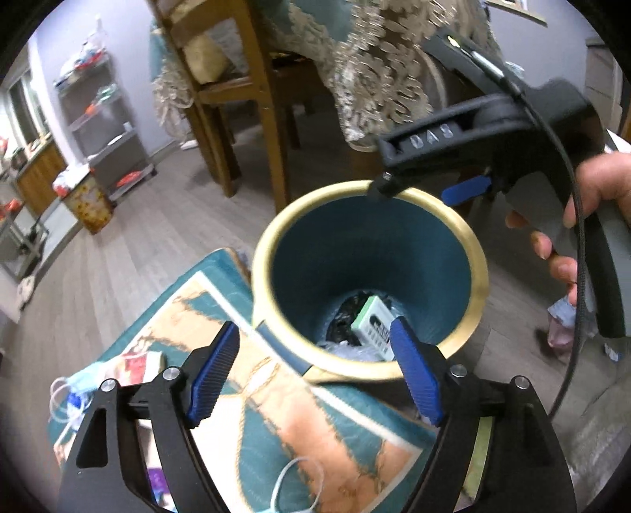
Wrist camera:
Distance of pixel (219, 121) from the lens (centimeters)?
64.8 cm from the camera.

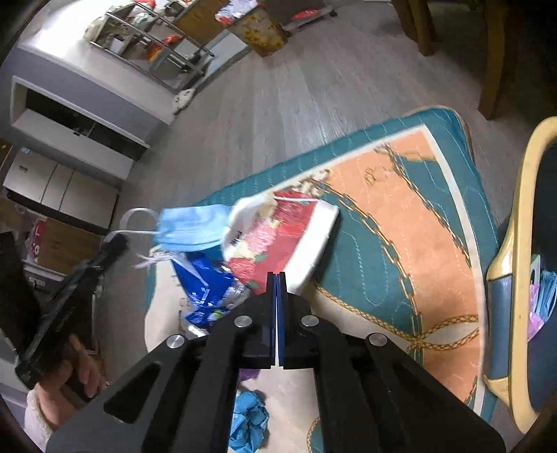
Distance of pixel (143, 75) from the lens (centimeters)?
129.6 cm from the camera.

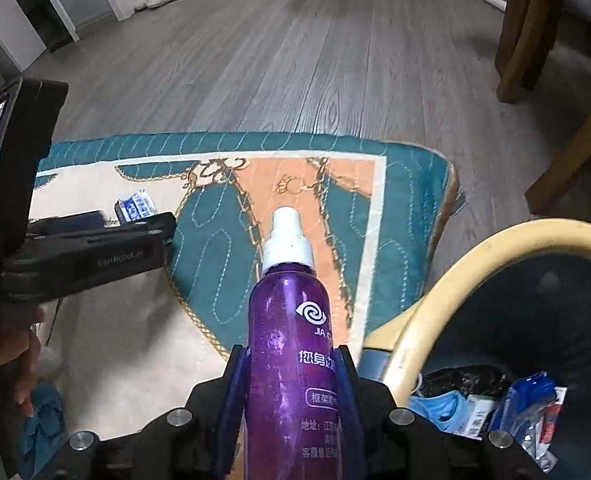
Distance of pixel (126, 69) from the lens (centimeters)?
91.4 cm from the camera.

